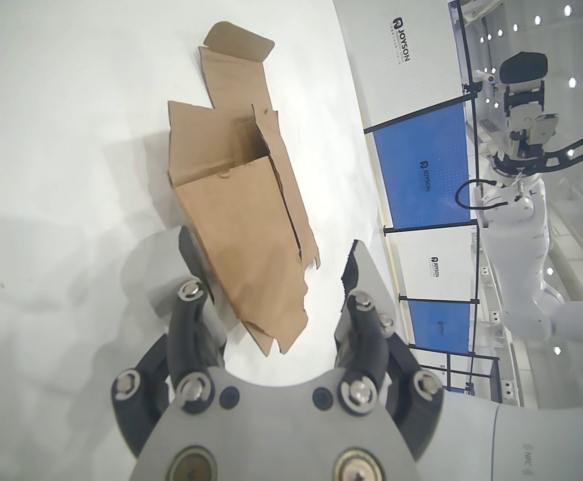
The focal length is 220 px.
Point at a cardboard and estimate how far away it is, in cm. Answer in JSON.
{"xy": [231, 172], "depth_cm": 12.5}
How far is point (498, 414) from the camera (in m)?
0.29
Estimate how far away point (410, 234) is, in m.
3.07
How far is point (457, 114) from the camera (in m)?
2.08
